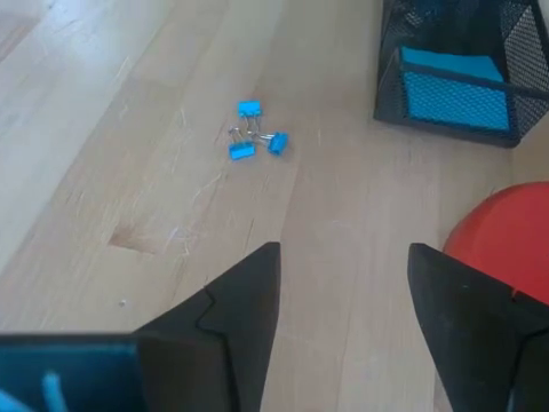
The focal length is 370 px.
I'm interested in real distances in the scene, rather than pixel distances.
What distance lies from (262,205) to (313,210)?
0.032 m

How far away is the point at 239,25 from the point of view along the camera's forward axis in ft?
1.049

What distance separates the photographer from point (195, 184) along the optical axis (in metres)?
0.240

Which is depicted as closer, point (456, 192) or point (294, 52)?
point (456, 192)

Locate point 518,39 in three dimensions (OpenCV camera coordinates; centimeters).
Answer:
(18.0, -12.3, 26.1)

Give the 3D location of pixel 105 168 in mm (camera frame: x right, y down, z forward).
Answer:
(-107, -24, 246)

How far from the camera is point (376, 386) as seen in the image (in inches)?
7.13

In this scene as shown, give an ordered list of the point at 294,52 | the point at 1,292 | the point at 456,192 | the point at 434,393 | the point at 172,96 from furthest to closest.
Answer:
1. the point at 294,52
2. the point at 172,96
3. the point at 456,192
4. the point at 1,292
5. the point at 434,393

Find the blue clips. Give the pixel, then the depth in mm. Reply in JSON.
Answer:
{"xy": [241, 151], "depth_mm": 248}

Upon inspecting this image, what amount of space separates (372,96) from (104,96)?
0.196 meters

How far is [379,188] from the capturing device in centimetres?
23.9

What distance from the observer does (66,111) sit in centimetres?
27.0

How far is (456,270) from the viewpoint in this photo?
3.26 inches

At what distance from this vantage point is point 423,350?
0.189m

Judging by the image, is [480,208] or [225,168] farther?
[225,168]

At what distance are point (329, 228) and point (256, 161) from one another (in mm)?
66

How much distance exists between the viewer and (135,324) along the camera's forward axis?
0.647 ft

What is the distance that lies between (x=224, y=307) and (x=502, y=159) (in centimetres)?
25.2
